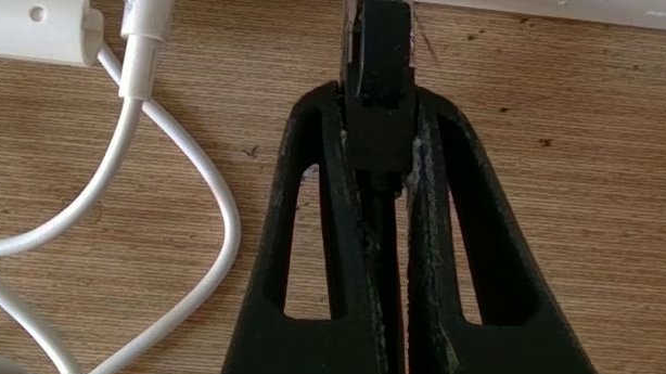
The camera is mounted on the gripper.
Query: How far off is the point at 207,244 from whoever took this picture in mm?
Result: Roughly 165 mm
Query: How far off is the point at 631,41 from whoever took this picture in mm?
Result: Roughly 171 mm
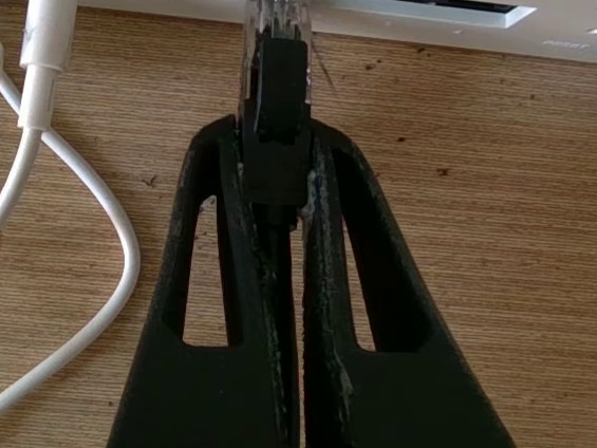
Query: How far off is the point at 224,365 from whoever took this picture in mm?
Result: Roughly 80 mm
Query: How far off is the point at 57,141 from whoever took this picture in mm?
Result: Roughly 153 mm
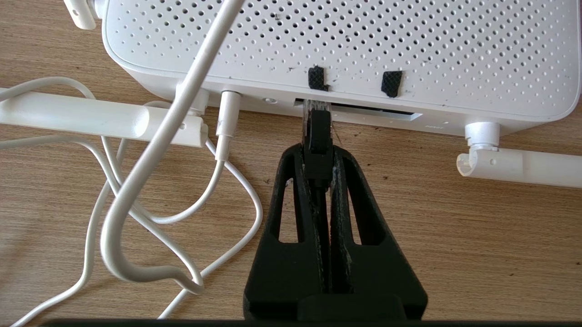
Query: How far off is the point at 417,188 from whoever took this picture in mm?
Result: Roughly 175 mm
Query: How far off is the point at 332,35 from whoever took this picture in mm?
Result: Roughly 136 mm
